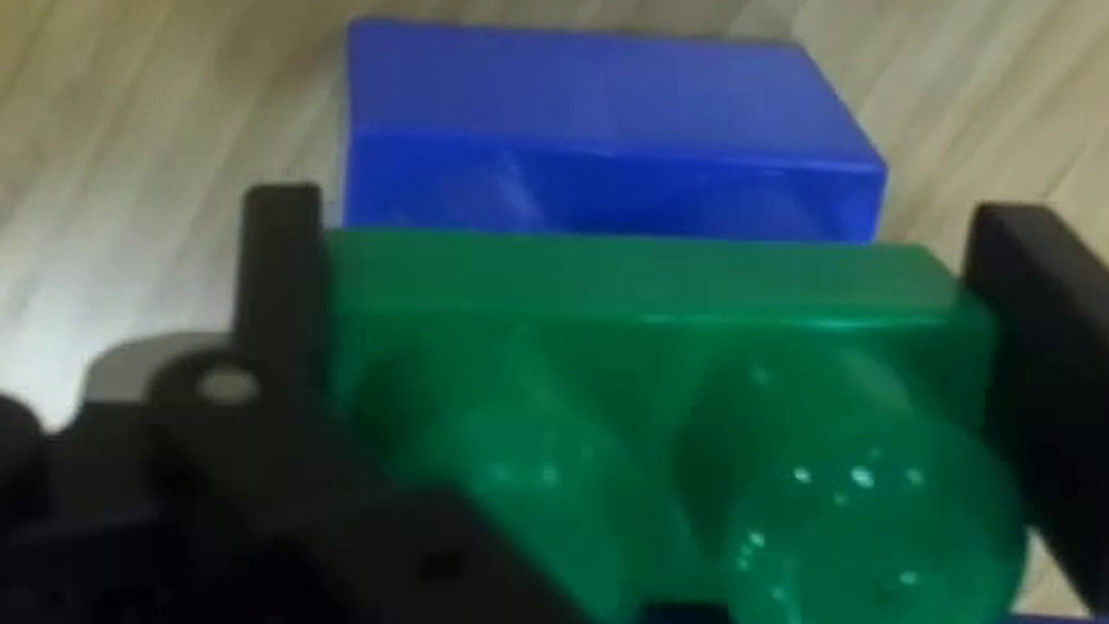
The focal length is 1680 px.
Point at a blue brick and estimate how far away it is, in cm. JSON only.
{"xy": [529, 129], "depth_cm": 19.3}
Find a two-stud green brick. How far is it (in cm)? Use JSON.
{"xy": [692, 404], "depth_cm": 14.8}
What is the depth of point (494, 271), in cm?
15.3
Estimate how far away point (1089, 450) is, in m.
0.139
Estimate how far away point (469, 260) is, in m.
0.155
